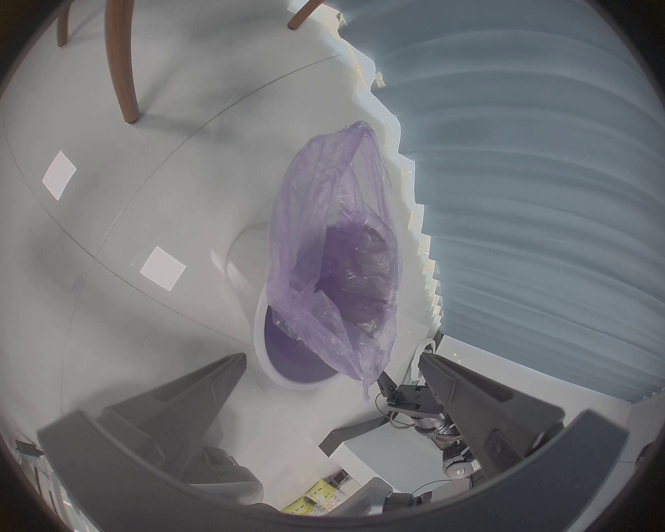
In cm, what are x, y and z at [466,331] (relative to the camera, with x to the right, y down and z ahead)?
(113.9, 55.1, 130.1)

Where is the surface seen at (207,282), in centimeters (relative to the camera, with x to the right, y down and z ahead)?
(-23.9, 3.1, 31.0)

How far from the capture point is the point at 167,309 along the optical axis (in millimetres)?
263

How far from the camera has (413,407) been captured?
22.4 centimetres

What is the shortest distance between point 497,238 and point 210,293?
91.6cm

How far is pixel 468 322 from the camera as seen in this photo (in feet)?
3.851

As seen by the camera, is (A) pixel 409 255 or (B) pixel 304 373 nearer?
(B) pixel 304 373

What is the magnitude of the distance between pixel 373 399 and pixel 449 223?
116.0 centimetres

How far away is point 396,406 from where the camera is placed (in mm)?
248

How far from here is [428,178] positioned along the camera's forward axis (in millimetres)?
608

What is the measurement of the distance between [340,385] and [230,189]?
0.831 m

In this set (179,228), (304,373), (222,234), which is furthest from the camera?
(222,234)

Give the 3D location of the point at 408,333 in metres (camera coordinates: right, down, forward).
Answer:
(0.508, 0.451, 1.137)

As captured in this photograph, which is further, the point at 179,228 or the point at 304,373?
the point at 179,228

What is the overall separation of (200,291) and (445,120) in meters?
0.747

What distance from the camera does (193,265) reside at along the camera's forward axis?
0.931 ft

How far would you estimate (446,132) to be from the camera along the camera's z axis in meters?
0.406

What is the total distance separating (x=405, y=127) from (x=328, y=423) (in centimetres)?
130.2

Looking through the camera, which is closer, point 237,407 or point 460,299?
point 237,407

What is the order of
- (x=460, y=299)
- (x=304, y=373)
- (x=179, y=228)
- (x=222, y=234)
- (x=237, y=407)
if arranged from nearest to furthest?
1. (x=304, y=373)
2. (x=179, y=228)
3. (x=222, y=234)
4. (x=237, y=407)
5. (x=460, y=299)

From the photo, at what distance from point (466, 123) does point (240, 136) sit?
561 mm

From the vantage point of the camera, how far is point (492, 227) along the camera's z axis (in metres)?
0.557

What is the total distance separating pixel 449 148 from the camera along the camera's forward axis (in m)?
0.433
